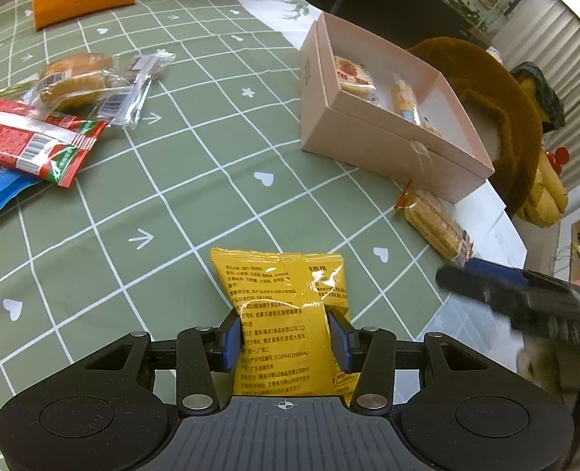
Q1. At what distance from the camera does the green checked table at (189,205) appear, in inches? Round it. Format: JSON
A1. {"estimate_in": 8}

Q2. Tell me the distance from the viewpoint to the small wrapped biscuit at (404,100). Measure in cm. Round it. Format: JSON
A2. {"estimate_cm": 32}

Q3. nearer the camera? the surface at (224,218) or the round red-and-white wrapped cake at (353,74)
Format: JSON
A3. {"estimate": "surface at (224,218)"}

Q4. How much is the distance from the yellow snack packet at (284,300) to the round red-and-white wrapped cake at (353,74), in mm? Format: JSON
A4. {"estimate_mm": 294}

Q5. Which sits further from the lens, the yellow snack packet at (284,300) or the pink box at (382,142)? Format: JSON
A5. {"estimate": "pink box"}

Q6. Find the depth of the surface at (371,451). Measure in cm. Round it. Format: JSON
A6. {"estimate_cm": 4}

